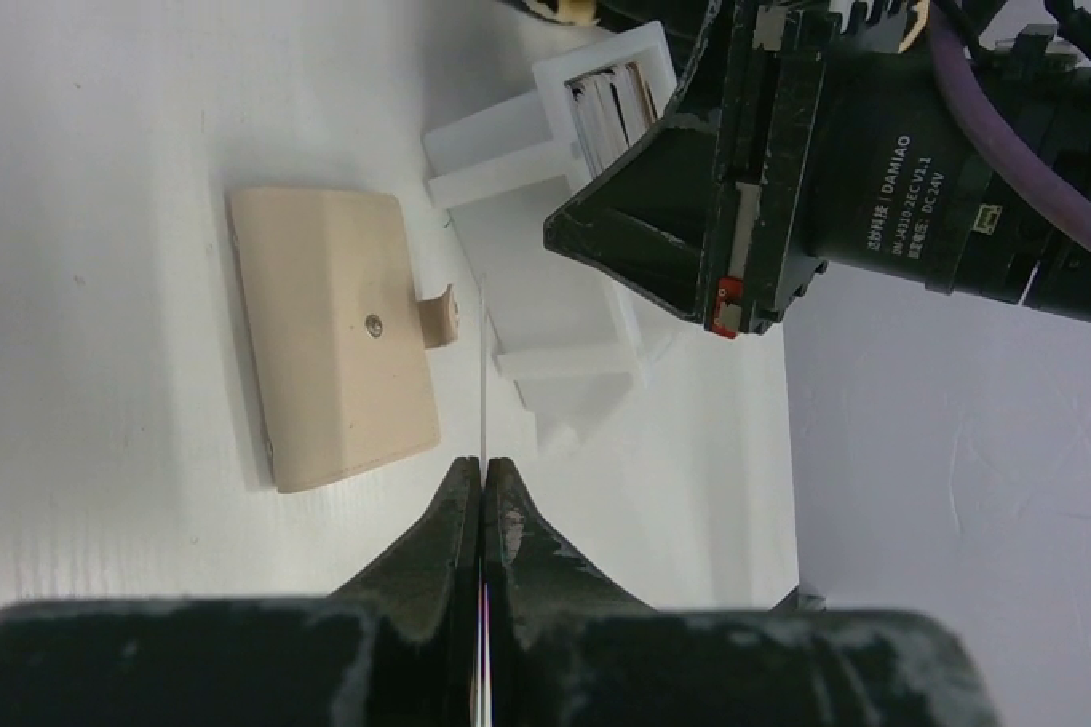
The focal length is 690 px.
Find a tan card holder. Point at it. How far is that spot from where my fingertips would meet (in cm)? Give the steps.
Where the fingertips would meet: at (484, 472), depth ≈ 14.9 cm
Tan card holder: at (349, 331), depth ≈ 25.4 cm
Forward = object depth − fingertip depth = 25.4 − 14.9 = 10.5 cm
Right of the fingertips ≈ -5.1 cm
Down from the fingertips ≈ -3.8 cm
Distance = √(forward² + right² + down²) = √(10.5² + (-5.1)² + (-3.8)²) = 12.3 cm
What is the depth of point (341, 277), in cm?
25.3
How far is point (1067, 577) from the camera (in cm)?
63.1
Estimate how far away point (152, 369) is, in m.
0.21
